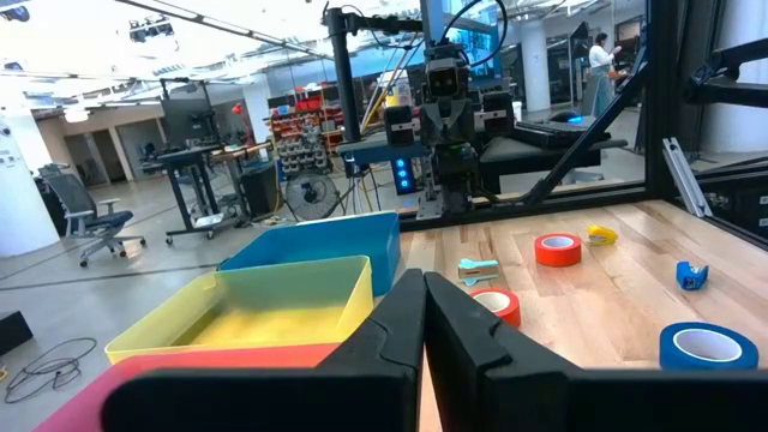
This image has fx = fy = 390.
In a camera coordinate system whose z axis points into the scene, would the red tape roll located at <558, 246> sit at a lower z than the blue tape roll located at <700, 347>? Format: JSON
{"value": "no"}
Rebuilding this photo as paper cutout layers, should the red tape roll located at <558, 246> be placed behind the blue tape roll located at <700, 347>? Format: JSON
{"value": "yes"}
